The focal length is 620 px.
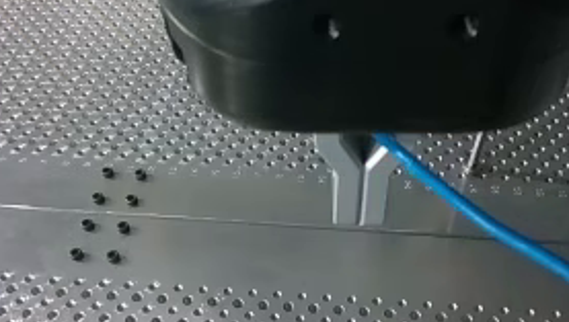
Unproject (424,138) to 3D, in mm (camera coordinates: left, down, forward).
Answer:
(-138, -22, 611)

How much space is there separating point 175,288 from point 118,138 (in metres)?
0.184

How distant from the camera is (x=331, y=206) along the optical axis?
55.6cm

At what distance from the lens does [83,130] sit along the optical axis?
62.5 cm

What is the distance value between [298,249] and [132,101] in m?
0.250

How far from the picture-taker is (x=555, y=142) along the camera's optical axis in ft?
1.980

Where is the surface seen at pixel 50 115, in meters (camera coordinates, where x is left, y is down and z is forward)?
(0.234, -0.045, 0.639)

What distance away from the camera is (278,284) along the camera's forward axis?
503 millimetres

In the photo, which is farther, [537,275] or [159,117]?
[159,117]

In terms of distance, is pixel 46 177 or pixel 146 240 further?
pixel 46 177

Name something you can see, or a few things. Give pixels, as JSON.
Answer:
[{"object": "blue cable", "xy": [537, 257]}]

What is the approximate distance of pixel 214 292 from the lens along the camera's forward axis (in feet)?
1.637

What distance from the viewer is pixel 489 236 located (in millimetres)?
531

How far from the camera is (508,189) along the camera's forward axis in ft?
1.853

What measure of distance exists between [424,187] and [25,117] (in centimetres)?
39.8

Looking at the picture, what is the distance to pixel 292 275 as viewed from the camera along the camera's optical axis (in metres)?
0.508

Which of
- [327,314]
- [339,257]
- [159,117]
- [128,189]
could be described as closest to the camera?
[327,314]

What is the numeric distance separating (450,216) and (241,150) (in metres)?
0.206
